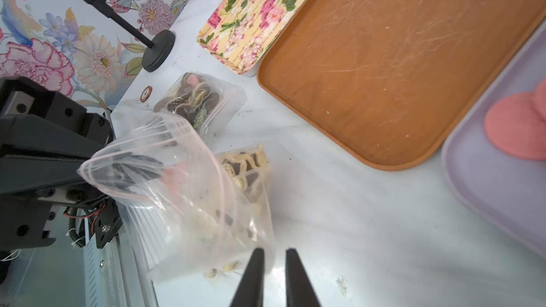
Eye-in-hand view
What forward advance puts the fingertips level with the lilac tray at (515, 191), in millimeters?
Approx. 42 mm.
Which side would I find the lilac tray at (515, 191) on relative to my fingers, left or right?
Right.
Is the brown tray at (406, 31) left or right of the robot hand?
Right.
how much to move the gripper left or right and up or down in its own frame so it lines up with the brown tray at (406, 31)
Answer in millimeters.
Right 124 mm; up 83 mm.
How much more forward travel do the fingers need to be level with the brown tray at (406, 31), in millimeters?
Approx. 167 mm.
